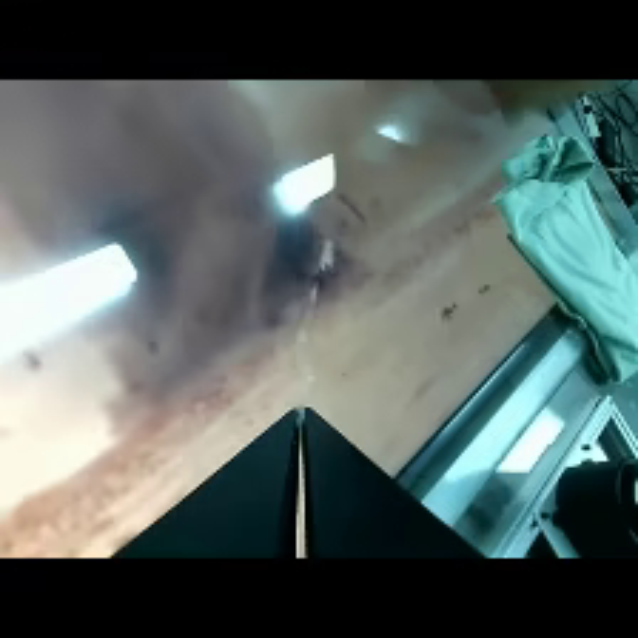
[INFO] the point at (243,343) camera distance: 591 millimeters
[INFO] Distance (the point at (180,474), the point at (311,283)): 232 millimeters
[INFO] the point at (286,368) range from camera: 611 millimeters
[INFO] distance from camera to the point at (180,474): 521 millimeters
